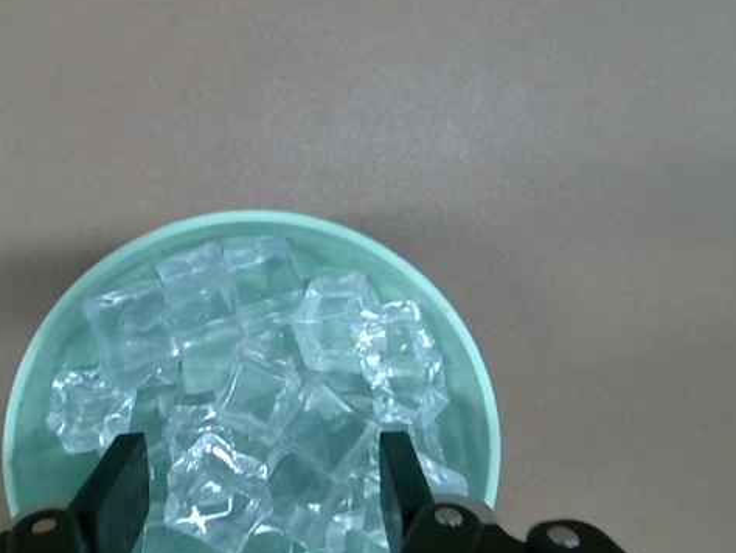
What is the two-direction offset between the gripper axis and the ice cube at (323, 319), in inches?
right 0.7 in and up 1.4 in
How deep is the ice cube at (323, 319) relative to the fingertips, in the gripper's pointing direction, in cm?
1.5 cm
